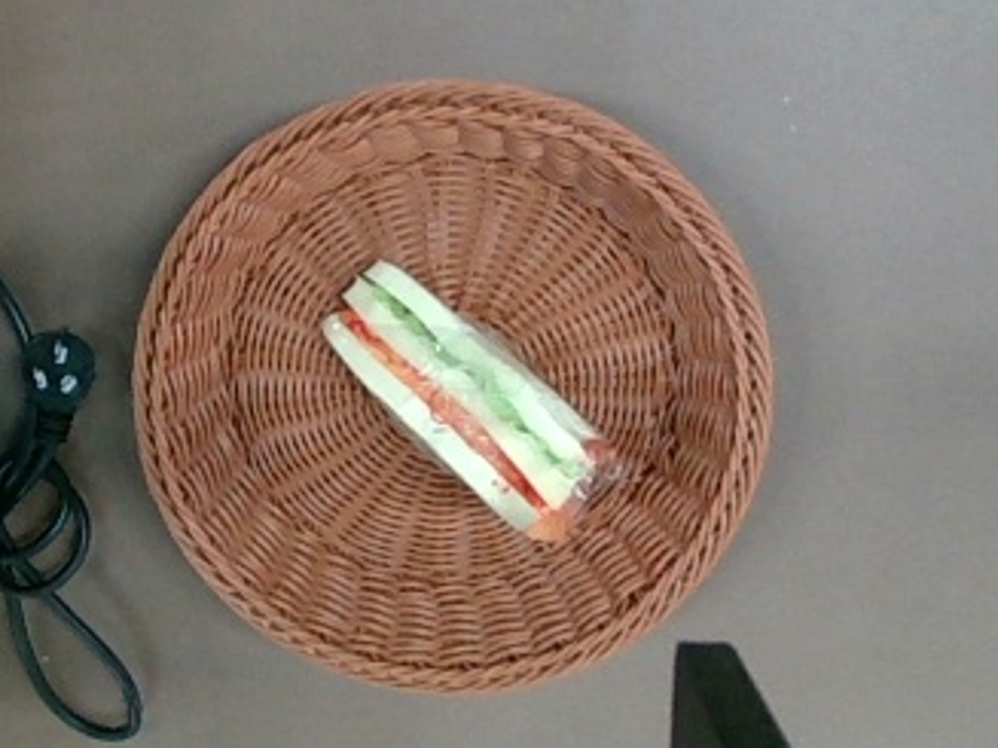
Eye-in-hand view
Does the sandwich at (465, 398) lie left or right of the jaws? right
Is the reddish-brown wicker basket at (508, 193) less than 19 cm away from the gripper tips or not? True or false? false
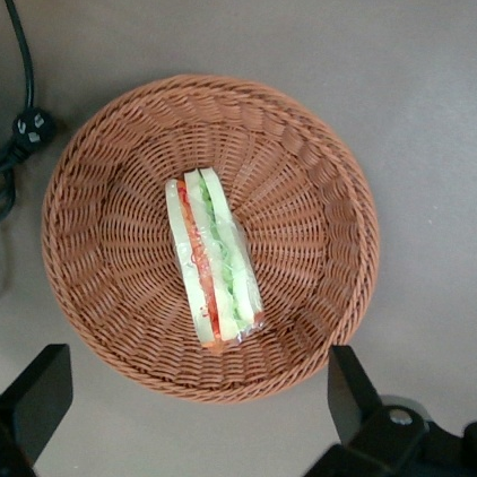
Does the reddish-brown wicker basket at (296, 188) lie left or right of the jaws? right
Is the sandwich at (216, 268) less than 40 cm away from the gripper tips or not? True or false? true
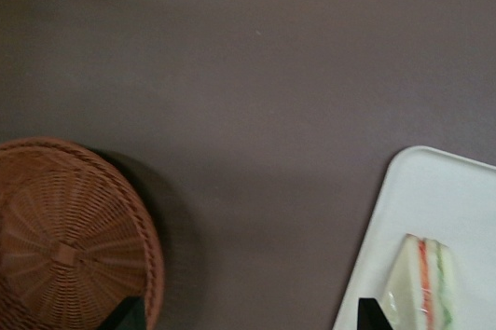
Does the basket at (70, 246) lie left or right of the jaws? left
